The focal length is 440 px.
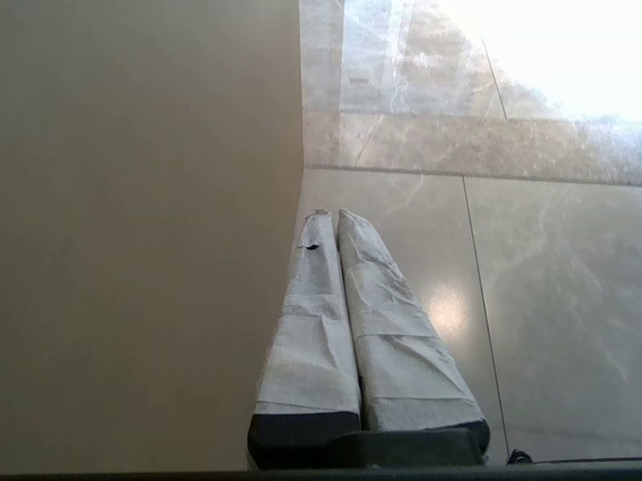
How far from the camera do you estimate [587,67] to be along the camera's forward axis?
4.777 ft

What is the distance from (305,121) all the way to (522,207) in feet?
2.021

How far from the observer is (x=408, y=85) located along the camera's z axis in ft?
4.540

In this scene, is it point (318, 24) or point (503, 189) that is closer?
point (503, 189)

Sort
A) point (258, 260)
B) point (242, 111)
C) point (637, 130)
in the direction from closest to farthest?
point (242, 111), point (258, 260), point (637, 130)

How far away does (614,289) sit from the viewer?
91.8cm

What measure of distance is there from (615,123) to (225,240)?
50.96 inches

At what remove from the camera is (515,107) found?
4.321 feet

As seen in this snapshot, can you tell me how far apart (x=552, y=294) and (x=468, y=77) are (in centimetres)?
80.4

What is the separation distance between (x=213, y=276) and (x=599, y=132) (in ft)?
4.130

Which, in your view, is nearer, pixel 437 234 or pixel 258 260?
pixel 258 260

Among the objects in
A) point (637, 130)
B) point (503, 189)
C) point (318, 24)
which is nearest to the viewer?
point (503, 189)

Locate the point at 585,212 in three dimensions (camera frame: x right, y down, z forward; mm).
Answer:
(611, -66, 1053)

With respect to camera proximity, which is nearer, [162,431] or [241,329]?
[162,431]

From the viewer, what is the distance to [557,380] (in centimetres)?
79.3

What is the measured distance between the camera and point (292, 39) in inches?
31.83

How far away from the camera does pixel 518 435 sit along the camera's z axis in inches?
28.78

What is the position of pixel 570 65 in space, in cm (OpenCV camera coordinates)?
(79.8, -56.3, 146.2)

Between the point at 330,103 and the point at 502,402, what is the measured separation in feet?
3.048

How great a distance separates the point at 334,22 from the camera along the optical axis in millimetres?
1662

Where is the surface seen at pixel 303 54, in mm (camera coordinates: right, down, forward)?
(-65, -637, 1507)

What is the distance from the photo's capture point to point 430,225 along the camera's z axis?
40.15 inches

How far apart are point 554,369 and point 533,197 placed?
0.442m
